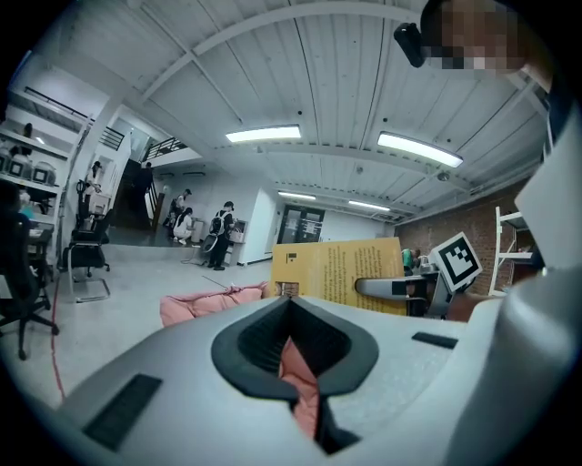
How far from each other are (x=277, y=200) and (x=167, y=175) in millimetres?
4901

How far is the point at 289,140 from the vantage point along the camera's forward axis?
2311mm

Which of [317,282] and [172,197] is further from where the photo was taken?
[172,197]

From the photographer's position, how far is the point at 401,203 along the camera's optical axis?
11.728 ft

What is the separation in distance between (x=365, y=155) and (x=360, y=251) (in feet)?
8.479

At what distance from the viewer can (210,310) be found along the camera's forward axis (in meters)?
0.420

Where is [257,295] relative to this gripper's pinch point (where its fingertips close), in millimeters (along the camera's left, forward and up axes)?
(167, 546, -281)

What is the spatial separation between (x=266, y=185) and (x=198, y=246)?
2.719 m

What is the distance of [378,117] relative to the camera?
1.326 metres

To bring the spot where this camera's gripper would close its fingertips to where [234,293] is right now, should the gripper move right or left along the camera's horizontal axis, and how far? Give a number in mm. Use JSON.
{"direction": "left", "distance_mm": 258}

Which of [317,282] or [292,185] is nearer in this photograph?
[317,282]

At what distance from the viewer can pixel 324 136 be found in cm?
202.8

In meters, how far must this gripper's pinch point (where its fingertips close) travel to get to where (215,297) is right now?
0.523

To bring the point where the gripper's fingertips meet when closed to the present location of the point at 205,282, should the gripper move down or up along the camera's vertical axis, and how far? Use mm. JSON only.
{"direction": "down", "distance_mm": 916}

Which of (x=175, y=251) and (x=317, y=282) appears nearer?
(x=317, y=282)

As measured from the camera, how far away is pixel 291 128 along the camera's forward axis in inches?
59.50

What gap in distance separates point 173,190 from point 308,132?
550.1cm

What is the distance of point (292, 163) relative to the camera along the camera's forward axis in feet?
10.271

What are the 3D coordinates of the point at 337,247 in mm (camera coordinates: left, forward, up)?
(-87, 235, -30)

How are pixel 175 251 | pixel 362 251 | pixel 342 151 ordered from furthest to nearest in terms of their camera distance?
pixel 175 251
pixel 342 151
pixel 362 251

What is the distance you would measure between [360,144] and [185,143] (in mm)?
3429

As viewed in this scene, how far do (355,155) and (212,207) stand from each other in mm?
4205

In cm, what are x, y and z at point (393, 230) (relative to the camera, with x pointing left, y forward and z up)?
(-405.8, 460.3, -2.1)

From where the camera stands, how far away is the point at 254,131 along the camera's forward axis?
5.427 feet

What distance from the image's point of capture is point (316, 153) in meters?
2.262

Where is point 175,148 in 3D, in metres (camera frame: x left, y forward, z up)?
(3.914, 3.544, 2.826)

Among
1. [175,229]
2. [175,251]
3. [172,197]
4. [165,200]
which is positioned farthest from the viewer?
[172,197]
